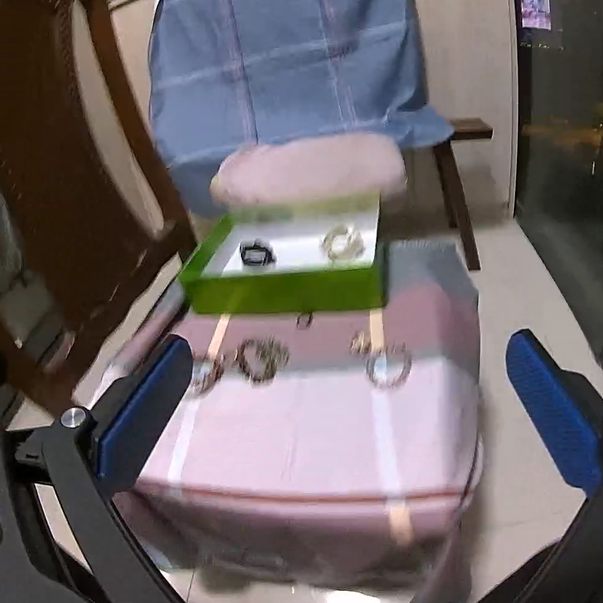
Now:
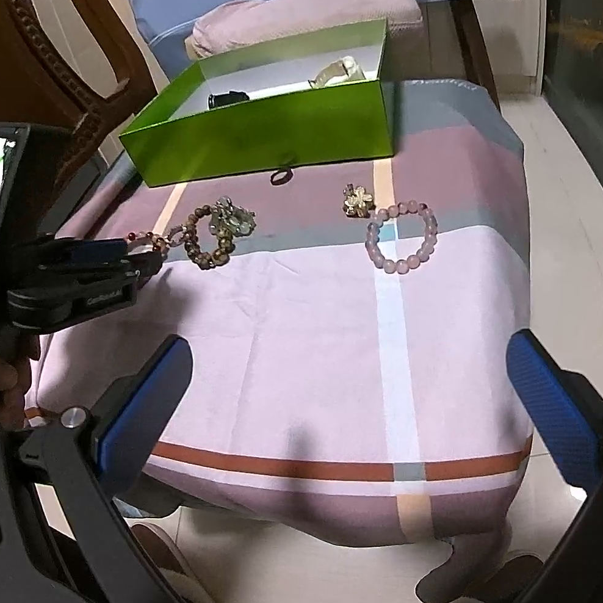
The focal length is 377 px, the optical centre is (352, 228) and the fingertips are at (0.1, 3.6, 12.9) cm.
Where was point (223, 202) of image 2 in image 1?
[265, 341]
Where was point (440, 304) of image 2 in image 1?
[413, 407]
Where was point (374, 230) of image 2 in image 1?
[371, 362]
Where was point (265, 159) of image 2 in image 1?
[291, 305]
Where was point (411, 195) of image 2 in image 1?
[395, 338]
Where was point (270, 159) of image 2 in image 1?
[294, 305]
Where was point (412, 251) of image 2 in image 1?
[396, 374]
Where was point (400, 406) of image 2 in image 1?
[388, 466]
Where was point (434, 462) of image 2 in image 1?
[410, 494]
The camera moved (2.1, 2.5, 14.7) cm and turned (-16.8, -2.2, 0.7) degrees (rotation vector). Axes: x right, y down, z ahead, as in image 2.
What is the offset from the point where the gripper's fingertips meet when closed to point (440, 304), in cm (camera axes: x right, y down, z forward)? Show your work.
Match in image 1: (413, 407)
Lens distortion: too large to triangulate
Depth ≈ 20.9 cm
Right of the camera ≈ 5.1 cm
Down from the camera ≈ 4.4 cm
From the fingertips = (right, down, depth) − fingertips = (5.1, 4.4, 20.9) − (0.1, 3.6, 12.9) = (5.0, 0.8, 8.0) cm
Between the fingers? no
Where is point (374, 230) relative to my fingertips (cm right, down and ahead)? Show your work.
Match in image 1: (371, 362)
Lens distortion: too large to triangulate
Depth ≈ 25.7 cm
Right of the camera = (x − centre x) × depth ÷ focal length = (374 − 352) × 25.7 ÷ 377 = 1.5 cm
Down from the camera = (y − centre y) × depth ÷ focal length = (230 − 228) × 25.7 ÷ 377 = 0.1 cm
From the fingertips = (right, down, depth) − fingertips = (1.5, 0.1, 25.7) − (0.1, 3.6, 12.9) = (1.4, -3.5, 12.8) cm
Between the fingers? no
